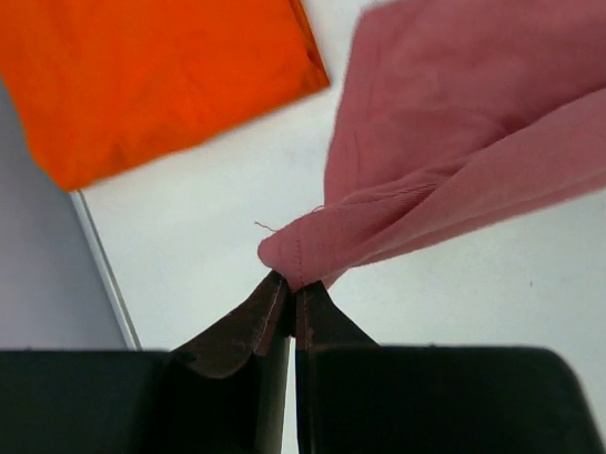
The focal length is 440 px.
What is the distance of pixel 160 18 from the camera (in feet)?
1.042

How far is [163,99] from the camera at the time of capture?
324 millimetres

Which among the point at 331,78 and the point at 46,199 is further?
the point at 46,199

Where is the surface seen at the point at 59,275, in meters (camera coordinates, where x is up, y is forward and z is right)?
(-0.047, 0.417, -0.233)

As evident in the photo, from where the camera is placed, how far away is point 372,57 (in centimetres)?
28.5

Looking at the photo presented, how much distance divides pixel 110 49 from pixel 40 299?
0.231 metres

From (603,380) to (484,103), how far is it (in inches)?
9.14

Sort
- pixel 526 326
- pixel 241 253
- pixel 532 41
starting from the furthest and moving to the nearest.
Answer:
pixel 241 253, pixel 526 326, pixel 532 41

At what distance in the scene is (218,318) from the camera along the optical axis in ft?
1.289

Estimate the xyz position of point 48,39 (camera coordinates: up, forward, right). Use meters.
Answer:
(0.147, 0.340, -0.200)

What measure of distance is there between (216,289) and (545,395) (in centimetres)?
36.8

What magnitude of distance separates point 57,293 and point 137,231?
0.104m

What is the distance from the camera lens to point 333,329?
0.294 ft

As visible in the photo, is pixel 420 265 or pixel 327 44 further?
pixel 420 265

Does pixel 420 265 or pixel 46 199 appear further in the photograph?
pixel 46 199

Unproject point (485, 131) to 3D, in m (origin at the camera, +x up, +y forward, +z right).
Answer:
(0.056, 0.251, 0.107)

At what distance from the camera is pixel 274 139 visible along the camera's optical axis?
1.103ft

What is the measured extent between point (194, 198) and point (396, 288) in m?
0.182

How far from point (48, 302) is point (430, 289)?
0.342 metres

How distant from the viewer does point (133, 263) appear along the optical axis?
40.1cm

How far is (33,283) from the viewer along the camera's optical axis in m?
0.394

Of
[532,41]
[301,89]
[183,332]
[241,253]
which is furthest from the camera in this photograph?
[183,332]

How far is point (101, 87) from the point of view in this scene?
34.2cm
